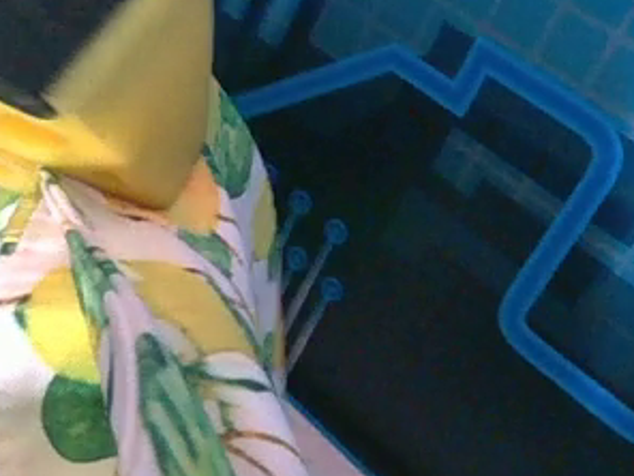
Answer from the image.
Give the 3D distance separating the spot at pixel [110, 239] and the spot at pixel [350, 31]. Measure in cm. Reply in plain English.
Answer:
About 49.0 centimeters, straight-line.
Which has more distance from the camera: the spot at pixel [76, 161] or the spot at pixel [350, 31]? Reply in plain English.
Answer:
I think the spot at pixel [350, 31].
Looking at this photo, what's the depth of the spot at pixel [174, 301], in cm? Reply in plain English.
Answer:
10.5 centimeters.
Of the spot at pixel [110, 239] and the spot at pixel [630, 316], which sits deeper in the scene? Reply in plain English.
Answer:
The spot at pixel [630, 316] is further.
In this picture, how far from the camera is the spot at pixel [438, 365], in cm? Reply in plain English.
Answer:
Roughly 57.6 centimeters.
Depth of the spot at pixel [572, 200] from the viewer, in cm? Reply in plain English.
Answer:
It's roughly 50.2 centimeters from the lens.
